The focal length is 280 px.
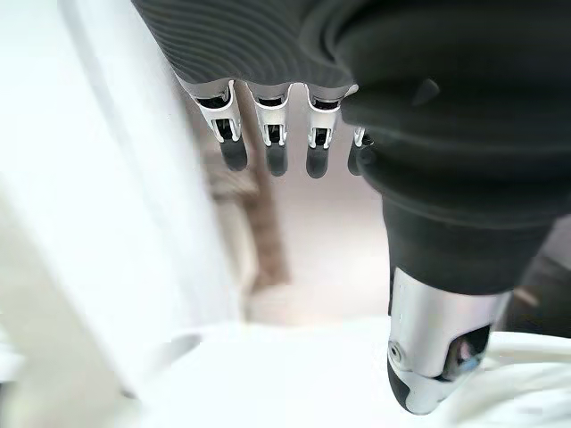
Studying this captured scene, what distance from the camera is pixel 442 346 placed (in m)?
0.07

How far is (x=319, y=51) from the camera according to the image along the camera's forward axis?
0.06m

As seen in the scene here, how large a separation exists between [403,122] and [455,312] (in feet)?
0.15

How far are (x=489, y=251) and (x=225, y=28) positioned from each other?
0.252 ft

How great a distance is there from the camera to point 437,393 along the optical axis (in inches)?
3.19

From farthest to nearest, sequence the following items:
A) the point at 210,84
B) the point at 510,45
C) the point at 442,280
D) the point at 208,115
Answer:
the point at 208,115
the point at 210,84
the point at 442,280
the point at 510,45

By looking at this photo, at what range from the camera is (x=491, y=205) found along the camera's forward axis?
0.05 meters

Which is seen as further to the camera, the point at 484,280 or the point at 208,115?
the point at 208,115

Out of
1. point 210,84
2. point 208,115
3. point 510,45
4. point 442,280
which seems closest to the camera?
point 510,45

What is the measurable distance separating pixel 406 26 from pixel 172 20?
2.21 inches

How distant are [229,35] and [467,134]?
58 mm

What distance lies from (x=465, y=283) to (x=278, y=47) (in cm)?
6.9

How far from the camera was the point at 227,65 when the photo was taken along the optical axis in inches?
3.12

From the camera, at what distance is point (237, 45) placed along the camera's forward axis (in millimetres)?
71

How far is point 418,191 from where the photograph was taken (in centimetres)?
5.7

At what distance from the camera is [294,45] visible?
0.214 feet

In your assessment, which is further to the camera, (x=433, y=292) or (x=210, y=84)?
(x=210, y=84)

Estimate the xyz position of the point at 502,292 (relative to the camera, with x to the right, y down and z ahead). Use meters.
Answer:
(0.046, 0.013, 0.063)

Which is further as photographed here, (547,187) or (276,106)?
(276,106)

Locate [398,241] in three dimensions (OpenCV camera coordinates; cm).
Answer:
(2.5, 0.2, 6.8)

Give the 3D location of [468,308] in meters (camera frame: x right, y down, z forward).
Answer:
(0.040, 0.018, 0.065)

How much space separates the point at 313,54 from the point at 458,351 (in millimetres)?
80

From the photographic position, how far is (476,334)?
0.07 metres
